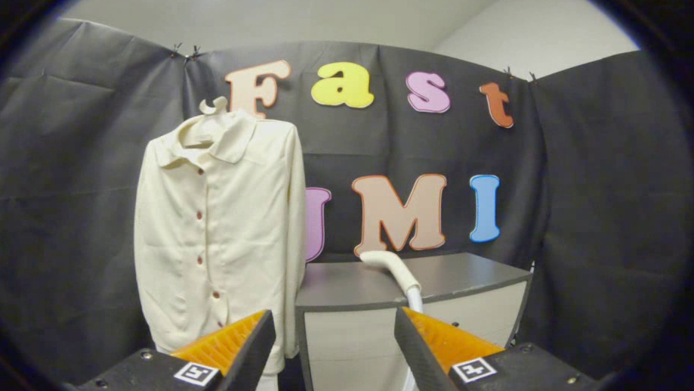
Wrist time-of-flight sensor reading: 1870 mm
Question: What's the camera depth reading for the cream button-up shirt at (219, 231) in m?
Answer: roughly 0.434 meters

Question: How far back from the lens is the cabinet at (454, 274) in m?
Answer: roughly 0.534 meters

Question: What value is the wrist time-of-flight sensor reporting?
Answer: The wrist time-of-flight sensor is reporting 1870 mm.

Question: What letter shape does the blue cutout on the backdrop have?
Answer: The blue cutout is shaped like a capital letter I.

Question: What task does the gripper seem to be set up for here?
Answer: It seems to be set up for steaming a hanging garment with a white handheld tool.

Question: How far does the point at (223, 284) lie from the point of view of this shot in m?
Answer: roughly 0.410 meters

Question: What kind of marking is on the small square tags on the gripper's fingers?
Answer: The tags have black-and-white square marker patterns.

